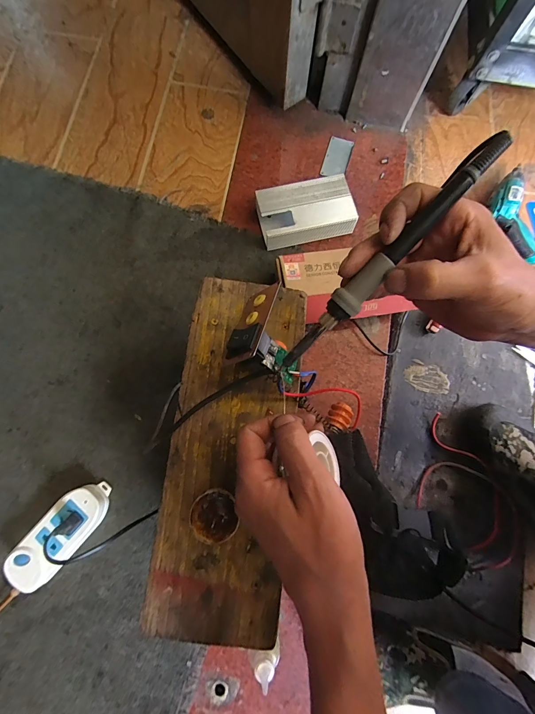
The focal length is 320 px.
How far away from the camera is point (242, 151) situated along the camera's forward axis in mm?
572

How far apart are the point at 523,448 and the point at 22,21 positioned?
1180 millimetres

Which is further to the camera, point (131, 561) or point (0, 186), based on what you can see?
point (0, 186)

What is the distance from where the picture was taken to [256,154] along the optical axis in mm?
573

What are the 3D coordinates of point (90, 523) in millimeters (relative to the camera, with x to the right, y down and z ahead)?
(-228, 214, 414)

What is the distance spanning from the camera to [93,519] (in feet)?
1.366

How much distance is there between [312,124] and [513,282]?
1.814 feet

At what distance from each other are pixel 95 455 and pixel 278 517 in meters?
0.375

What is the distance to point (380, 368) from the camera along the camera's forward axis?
49.7 cm

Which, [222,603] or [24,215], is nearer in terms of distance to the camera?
[222,603]

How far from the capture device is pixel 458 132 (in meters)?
0.671

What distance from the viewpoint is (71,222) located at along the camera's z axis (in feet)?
1.732

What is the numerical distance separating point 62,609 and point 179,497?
31.1 centimetres

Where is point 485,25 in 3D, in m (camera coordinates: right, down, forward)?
(0.370, -0.563, 0.549)

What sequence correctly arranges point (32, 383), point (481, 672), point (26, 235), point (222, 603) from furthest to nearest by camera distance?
point (26, 235) > point (32, 383) > point (481, 672) > point (222, 603)

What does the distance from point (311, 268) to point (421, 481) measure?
38.3 centimetres

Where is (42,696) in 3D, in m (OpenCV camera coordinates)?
(-0.277, 0.417, 0.397)

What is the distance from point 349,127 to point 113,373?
59.2 centimetres

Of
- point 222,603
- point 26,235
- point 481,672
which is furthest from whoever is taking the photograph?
point 26,235

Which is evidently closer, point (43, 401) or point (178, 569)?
point (178, 569)

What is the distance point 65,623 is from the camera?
0.412m

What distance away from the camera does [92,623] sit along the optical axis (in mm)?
413

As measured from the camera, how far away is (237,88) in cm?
60.1
